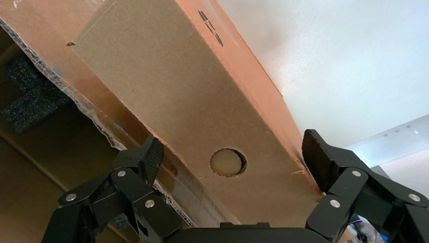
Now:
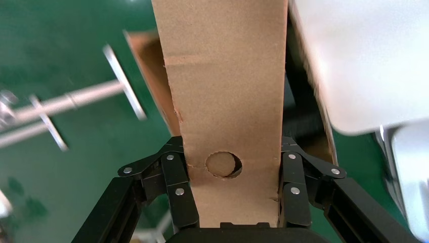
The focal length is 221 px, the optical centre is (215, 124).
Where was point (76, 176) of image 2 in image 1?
out of view
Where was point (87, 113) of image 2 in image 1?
out of view
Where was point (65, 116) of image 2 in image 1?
out of view
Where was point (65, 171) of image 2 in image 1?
out of view
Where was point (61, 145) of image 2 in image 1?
out of view
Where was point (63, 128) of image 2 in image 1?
out of view
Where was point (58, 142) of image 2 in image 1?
out of view
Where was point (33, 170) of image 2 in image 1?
out of view
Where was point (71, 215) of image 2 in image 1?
out of view
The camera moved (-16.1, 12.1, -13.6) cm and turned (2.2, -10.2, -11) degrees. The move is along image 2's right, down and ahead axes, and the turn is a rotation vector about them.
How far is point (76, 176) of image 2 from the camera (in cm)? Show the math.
In image 1: out of view, so can't triangulate
Estimated depth ~ 180.0 cm
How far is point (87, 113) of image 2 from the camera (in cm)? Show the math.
In image 1: out of view, so can't triangulate
Estimated depth ~ 144.2 cm
